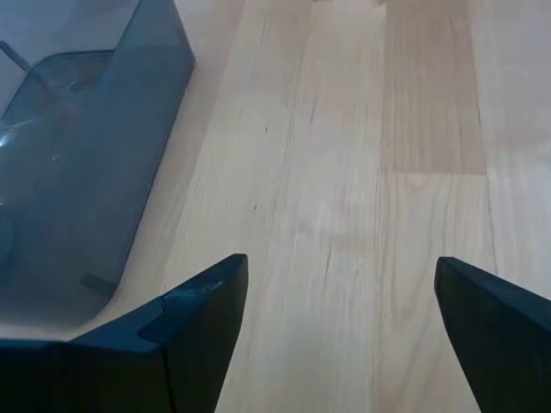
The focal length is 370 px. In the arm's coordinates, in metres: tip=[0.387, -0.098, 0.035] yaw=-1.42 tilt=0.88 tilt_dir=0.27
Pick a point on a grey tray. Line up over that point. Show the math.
Grey tray: at (56, 195)
Spot straight below the gripper: (341, 313)
Error right in the picture: about -0.095 m
Error up in the picture: about 0.031 m
Picture right, in the arm's axes = (cos(yaw), sin(yaw)) = (cos(-1.42), sin(-1.42)) = (0.150, -0.989)
Picture up, in the arm's axes = (-sin(yaw), cos(yaw)) = (0.989, 0.150)
Move = error right * picture right + error up * picture up = -0.095 * (0.150, -0.989) + 0.031 * (0.989, 0.150) = (0.016, 0.099) m
Goal = tip + move = (0.387, -0.098) + (0.016, 0.099) = (0.403, 0.001) m
Distance to move = sqrt(0.016^2 + 0.099^2) = 0.100 m
Lined up to begin with (within 0.02 m)? 0.100 >= 0.02, so no
